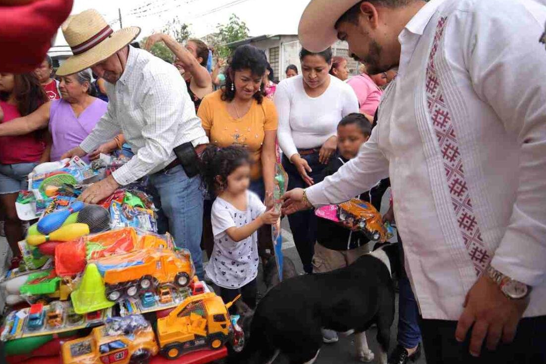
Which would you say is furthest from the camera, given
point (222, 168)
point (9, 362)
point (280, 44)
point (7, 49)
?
point (280, 44)

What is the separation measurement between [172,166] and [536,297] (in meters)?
2.06

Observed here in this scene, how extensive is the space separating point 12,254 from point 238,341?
2.97m

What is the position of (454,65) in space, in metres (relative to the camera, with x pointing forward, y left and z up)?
(1.01, -0.49, 0.32)

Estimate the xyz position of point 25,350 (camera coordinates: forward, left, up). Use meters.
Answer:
(1.34, 0.92, -0.62)

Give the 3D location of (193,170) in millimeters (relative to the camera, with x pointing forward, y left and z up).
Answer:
(2466, 534, 75)

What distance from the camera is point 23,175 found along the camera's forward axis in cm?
314

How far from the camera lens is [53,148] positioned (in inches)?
123

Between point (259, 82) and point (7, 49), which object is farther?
point (259, 82)

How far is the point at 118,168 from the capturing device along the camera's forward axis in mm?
2299

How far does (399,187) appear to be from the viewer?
1212mm

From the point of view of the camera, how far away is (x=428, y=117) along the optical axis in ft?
3.47

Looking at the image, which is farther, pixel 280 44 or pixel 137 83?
pixel 280 44

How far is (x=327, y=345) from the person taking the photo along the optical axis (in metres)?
2.65

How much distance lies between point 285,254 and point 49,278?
2.64 m

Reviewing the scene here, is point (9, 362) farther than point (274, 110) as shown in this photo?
No

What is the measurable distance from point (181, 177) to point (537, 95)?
2056 millimetres

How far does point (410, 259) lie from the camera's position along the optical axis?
3.97 feet

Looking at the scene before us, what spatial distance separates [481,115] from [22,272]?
2.05m

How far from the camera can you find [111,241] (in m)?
1.71

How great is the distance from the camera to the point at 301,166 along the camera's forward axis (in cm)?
291

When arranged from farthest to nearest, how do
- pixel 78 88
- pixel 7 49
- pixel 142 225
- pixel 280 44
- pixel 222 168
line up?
pixel 280 44 → pixel 78 88 → pixel 222 168 → pixel 142 225 → pixel 7 49

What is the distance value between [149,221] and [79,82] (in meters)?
1.52
